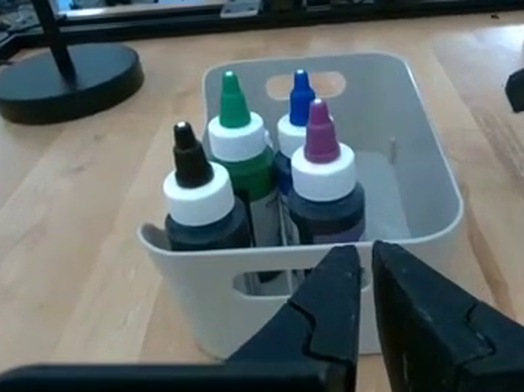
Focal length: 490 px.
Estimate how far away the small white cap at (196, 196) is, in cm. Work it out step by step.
True span ≈ 2.7 cm
Opposite edges: (168, 203), (232, 188)
Apparent span = √((232 - 168)² + (203 - 188)²) = 66 px
Distance = focal length × true span / apparent span = 490 × 2.7 / 66 = 20.0 cm
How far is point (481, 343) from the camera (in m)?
0.062
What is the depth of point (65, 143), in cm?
44.8
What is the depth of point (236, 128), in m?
0.240
